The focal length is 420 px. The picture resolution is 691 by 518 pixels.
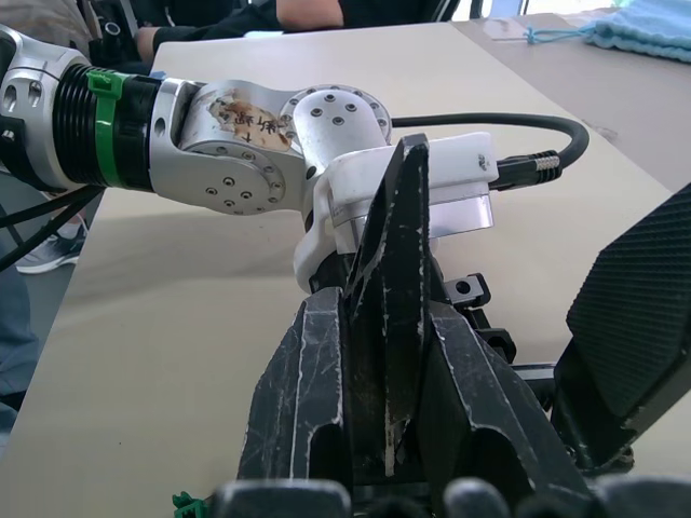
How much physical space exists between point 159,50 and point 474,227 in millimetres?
571

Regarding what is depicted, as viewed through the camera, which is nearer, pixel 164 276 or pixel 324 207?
pixel 324 207

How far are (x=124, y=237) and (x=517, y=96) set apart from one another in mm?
372

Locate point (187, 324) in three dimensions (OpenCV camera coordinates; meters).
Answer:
(-0.085, 0.036, 0.224)

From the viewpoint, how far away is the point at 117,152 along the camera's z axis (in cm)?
19.1

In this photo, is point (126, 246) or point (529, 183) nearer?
point (529, 183)

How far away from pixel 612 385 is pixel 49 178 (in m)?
0.233

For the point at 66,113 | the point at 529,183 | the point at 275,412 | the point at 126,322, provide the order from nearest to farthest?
the point at 275,412
the point at 529,183
the point at 66,113
the point at 126,322

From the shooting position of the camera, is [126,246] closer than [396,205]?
No

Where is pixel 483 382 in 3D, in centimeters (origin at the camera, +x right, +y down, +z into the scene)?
(2.0, 1.9, 6.4)

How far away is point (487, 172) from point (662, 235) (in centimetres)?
5.0

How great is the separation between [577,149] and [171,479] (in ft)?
0.633

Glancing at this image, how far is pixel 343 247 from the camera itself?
0.137 metres

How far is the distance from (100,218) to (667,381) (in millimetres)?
315

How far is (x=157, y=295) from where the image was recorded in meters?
0.239

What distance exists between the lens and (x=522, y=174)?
132mm

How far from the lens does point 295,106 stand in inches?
8.08

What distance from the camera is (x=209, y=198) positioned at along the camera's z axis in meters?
0.212

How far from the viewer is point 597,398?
0.089 m

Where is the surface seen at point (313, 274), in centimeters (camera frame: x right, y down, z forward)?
(-1.4, 0.8, 17.1)

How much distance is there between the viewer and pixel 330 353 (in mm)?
67

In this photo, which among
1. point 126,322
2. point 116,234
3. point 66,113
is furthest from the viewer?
point 116,234

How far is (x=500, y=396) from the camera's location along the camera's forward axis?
0.204ft
